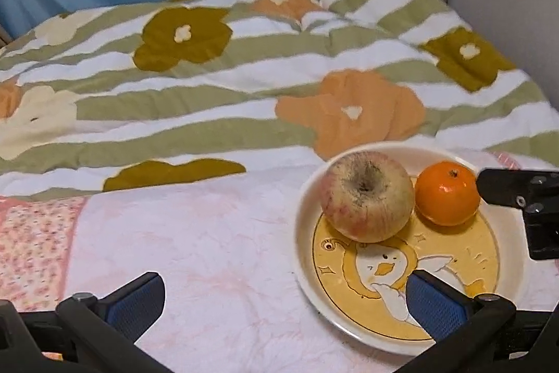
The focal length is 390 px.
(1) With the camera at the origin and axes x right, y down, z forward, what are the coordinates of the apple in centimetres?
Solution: (5.9, 0.3, 28.0)
